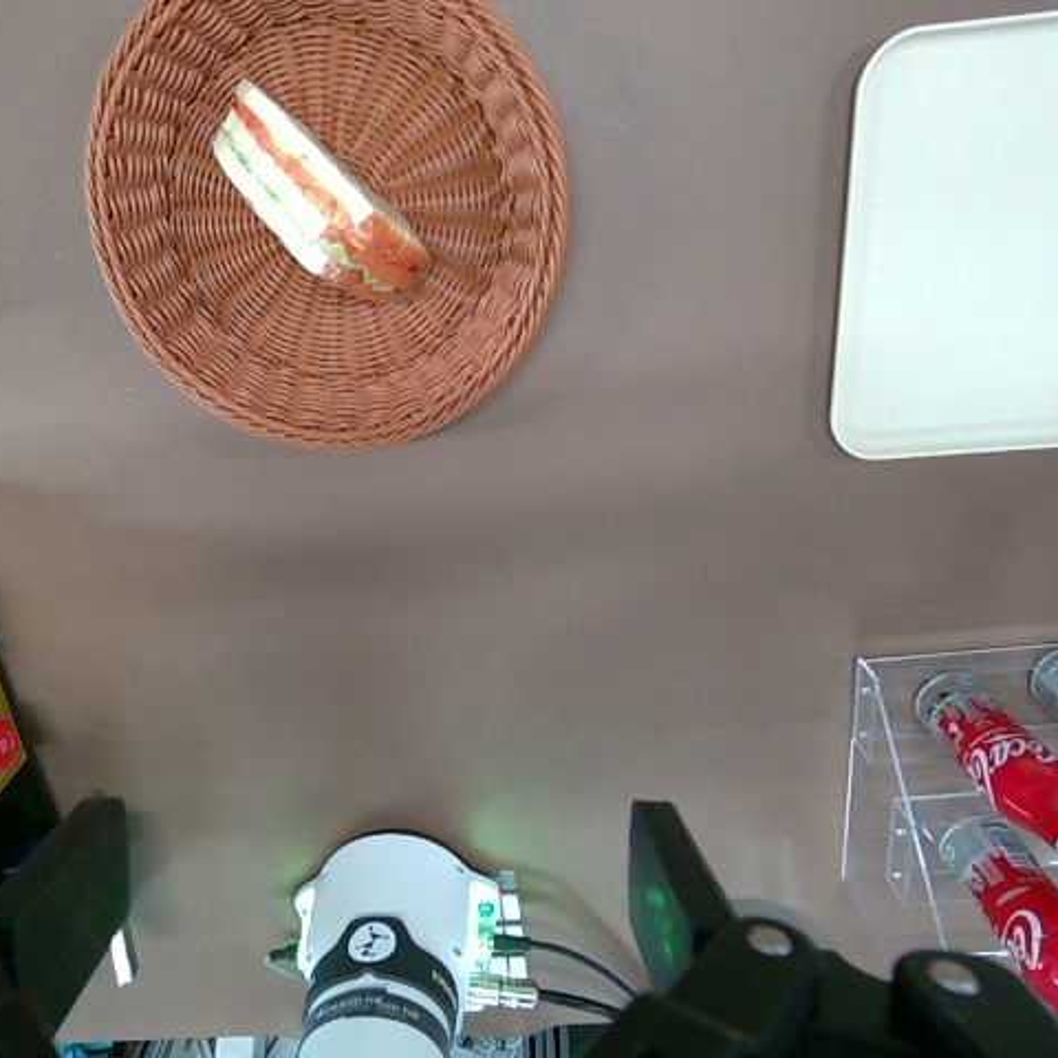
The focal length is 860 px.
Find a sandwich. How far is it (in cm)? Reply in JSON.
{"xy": [318, 197], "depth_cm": 45.8}
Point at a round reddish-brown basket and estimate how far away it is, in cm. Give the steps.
Pixel: (179, 309)
Opposite edges: (91, 224), (567, 224)
Apparent size = 567 - 91 = 476 px
Real size ≈ 29.3 cm
Distance from the camera = focal length * real size / apparent size = 860 * 29.3 / 476 = 52.9 cm
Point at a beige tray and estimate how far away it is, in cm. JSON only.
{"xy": [1003, 243], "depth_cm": 54.2}
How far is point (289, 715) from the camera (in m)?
0.724
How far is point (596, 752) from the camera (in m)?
0.720
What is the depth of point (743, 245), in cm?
55.4
